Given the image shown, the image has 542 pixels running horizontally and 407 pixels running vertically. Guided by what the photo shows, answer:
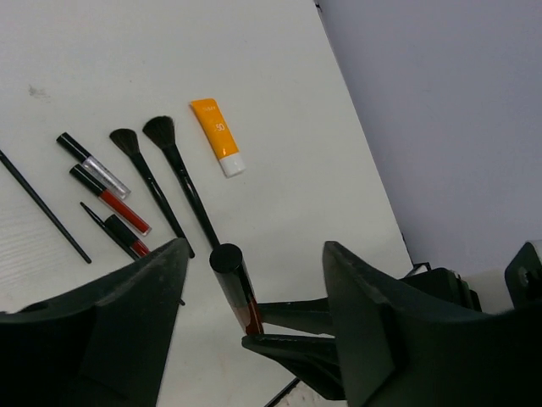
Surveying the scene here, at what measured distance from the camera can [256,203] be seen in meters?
0.496

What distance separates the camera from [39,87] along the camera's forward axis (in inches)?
13.61

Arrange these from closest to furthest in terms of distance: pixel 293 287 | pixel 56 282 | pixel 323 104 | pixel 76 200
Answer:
pixel 56 282 → pixel 76 200 → pixel 293 287 → pixel 323 104

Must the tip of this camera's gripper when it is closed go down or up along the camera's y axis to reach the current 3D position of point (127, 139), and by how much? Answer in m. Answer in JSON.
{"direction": "up", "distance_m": 0.097}

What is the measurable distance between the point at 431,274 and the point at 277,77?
50.4 centimetres

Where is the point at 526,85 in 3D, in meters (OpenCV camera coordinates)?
(0.459, -0.219, 0.580)

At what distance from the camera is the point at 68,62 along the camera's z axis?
0.371 meters

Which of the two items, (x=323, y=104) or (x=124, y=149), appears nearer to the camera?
(x=124, y=149)

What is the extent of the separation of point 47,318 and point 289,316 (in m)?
0.157

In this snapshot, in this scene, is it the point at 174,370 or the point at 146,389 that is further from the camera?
the point at 174,370

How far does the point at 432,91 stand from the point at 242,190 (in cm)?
48.3

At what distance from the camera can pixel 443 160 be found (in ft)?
2.315

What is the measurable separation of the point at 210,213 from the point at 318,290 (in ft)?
0.726

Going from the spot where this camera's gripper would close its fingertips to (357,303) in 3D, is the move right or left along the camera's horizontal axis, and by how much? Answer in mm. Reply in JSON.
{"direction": "right", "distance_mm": 31}

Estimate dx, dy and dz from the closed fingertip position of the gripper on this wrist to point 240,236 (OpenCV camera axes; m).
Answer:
(-0.033, 0.023, 0.314)

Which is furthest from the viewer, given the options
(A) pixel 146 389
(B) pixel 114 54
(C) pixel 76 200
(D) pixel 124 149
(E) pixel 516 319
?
(B) pixel 114 54

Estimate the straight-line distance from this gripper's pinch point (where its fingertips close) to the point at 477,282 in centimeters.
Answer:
13.6

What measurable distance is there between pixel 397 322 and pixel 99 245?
34.6 cm

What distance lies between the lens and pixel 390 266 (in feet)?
2.258

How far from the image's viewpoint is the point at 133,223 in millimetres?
368

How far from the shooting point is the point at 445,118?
0.683 meters

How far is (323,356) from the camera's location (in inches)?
7.13

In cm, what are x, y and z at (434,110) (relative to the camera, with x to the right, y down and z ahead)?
(35.2, -20.7, 69.4)

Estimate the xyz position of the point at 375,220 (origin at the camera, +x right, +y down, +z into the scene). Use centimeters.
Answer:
(22.7, 2.4, 69.4)

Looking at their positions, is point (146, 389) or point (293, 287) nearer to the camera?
point (146, 389)

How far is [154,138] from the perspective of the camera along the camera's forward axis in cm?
41.0

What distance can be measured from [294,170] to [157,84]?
252mm
